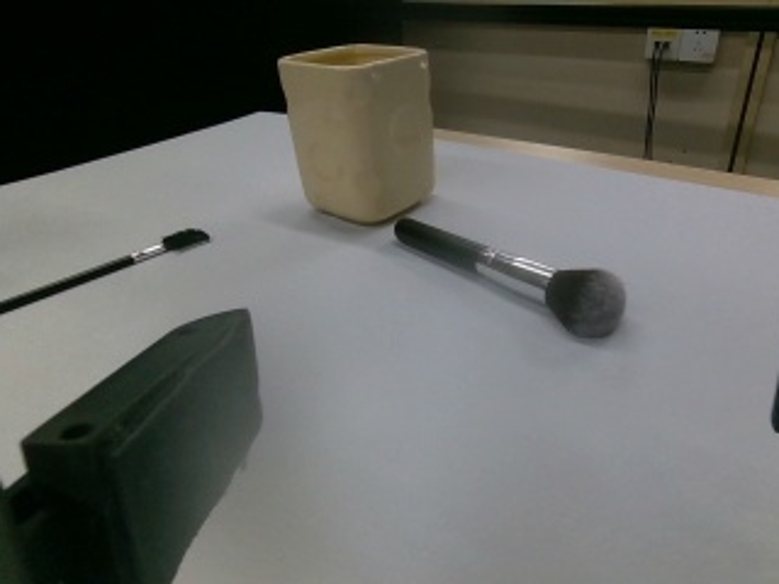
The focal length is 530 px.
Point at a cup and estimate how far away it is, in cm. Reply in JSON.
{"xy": [359, 86], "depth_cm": 32.3}
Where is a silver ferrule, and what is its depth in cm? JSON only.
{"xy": [522, 273], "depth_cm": 28.6}
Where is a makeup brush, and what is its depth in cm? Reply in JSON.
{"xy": [580, 295], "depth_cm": 25.6}
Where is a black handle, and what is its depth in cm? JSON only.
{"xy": [427, 237], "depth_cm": 33.3}
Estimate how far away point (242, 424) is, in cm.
8.4
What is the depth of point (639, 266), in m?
0.318
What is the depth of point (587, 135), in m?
1.549
